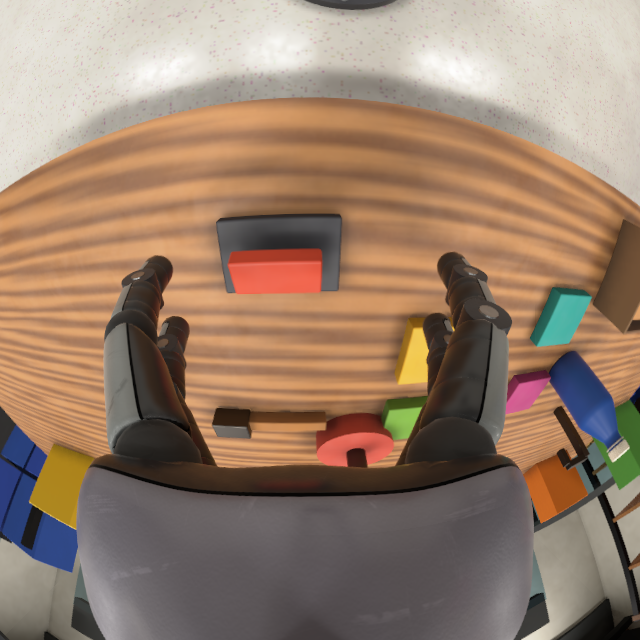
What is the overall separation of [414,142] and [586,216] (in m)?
0.221

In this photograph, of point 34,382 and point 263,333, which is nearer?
point 263,333

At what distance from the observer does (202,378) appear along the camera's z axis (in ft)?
0.929

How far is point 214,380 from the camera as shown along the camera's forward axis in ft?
0.935

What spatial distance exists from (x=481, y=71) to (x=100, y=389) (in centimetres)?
135.9

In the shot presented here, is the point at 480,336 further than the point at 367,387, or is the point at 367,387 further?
the point at 367,387

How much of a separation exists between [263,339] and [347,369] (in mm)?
92

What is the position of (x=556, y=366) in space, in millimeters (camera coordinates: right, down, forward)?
(355, 70, 300)

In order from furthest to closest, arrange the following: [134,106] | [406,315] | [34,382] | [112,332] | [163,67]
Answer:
[134,106]
[163,67]
[34,382]
[406,315]
[112,332]

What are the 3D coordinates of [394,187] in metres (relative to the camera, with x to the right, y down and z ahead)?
(0.054, -0.096, 0.178)

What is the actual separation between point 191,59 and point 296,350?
1009mm

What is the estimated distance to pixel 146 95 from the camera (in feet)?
1.913

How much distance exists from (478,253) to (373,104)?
15.1 cm

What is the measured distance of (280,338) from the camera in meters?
0.254

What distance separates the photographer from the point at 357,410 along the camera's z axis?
0.325m

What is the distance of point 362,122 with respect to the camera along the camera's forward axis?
150 millimetres

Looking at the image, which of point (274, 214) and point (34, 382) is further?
point (34, 382)

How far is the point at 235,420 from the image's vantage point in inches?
11.80

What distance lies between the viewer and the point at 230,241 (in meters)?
0.185

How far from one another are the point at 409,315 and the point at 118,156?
0.942 ft

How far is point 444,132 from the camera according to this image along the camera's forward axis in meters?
0.152

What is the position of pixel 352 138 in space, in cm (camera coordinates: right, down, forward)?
(2.2, -12.3, 15.7)

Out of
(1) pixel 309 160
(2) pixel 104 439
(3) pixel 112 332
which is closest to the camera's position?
(3) pixel 112 332
